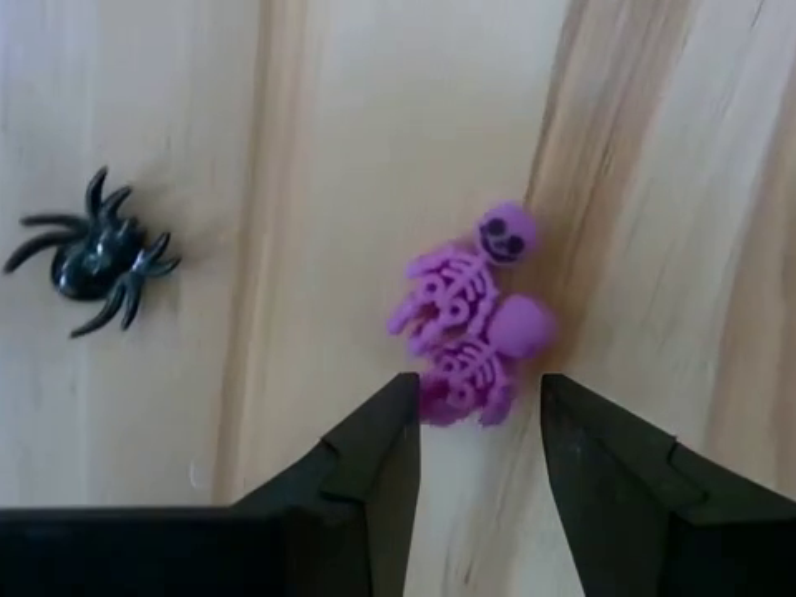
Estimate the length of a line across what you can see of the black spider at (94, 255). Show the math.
Actual size ≈ 2.4 cm
Edge pixels: (52, 214), (140, 300)
Size in the image = √((140 - 52)² + (300 - 214)²) = 123 px
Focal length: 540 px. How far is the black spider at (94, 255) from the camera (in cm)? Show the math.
Depth = focal length × actual size / size in the image = 540 × 2.4 / 123 = 10.5 cm
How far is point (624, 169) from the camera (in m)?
0.10
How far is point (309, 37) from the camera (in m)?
0.10
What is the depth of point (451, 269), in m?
0.10
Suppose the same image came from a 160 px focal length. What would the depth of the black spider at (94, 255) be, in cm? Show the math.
Depth = focal length × actual size / size in the image = 160 × 2.4 / 123 = 3.1 cm
